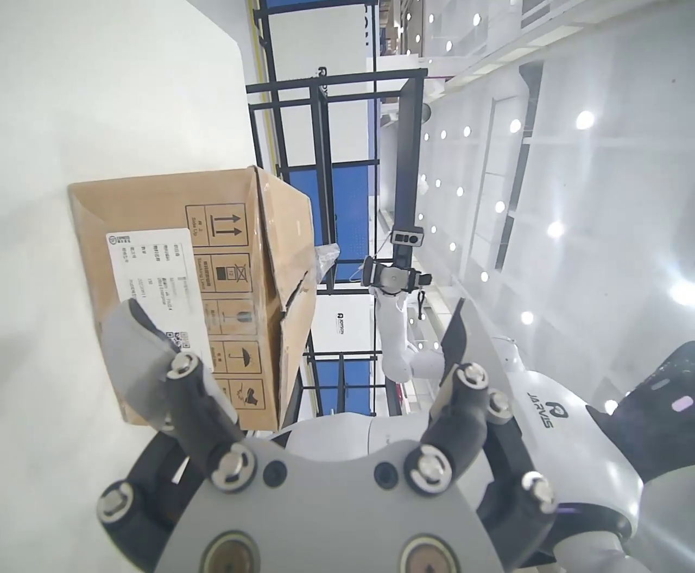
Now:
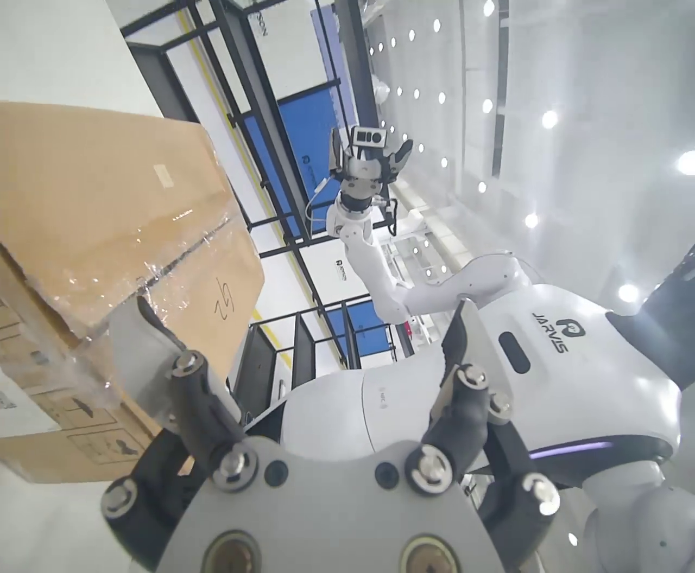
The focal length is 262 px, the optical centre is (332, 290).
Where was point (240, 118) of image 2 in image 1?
[286, 170]
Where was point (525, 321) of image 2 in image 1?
[521, 397]
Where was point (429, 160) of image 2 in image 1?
[439, 242]
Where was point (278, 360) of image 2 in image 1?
hidden
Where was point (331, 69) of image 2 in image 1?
[374, 150]
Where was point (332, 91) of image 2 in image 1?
[370, 167]
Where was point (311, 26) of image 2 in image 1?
[366, 112]
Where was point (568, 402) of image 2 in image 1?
[549, 470]
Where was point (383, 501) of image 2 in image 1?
on the gripper
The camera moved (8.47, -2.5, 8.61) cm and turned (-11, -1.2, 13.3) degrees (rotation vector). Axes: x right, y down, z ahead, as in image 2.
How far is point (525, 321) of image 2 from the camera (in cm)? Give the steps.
Match in image 1: (521, 397)
Lens distortion: too large to triangulate
Depth by eye ≈ 37.8 cm
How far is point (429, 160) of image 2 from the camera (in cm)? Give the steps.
Match in image 1: (439, 242)
Lens distortion: small
Corrected for the turn = (439, 242) rotated by (11, 1.2, -13.3) degrees = (432, 161)
Parallax in x = 432 − 429 = 3 px, too small to triangulate
Depth by eye ≈ 552.4 cm
